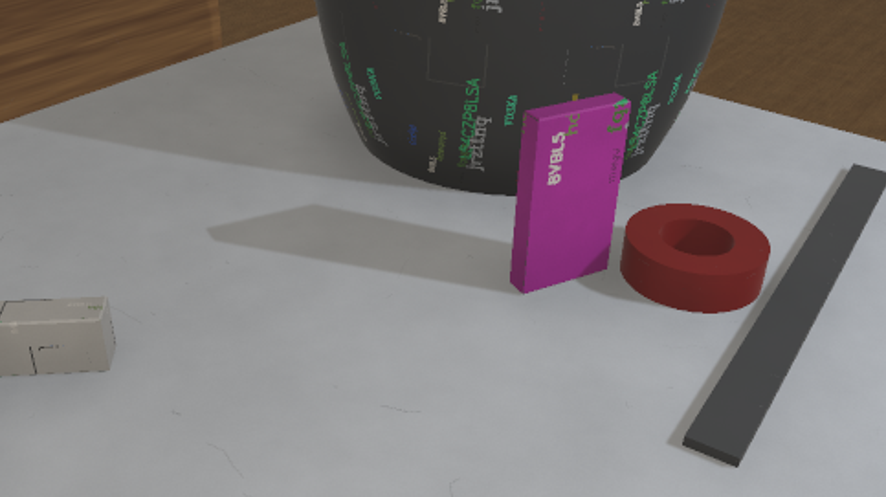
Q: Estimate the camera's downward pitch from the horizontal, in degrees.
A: Around 31 deg.
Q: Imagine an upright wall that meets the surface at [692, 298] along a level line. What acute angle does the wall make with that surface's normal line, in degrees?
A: Around 90 deg.
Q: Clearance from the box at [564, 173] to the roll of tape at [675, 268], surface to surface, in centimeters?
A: Around 0.6 cm.
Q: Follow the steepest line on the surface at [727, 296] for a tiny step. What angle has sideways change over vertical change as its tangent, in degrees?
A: Around 0 deg.
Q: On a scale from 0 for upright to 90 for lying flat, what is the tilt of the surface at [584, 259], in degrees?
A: Around 0 deg.
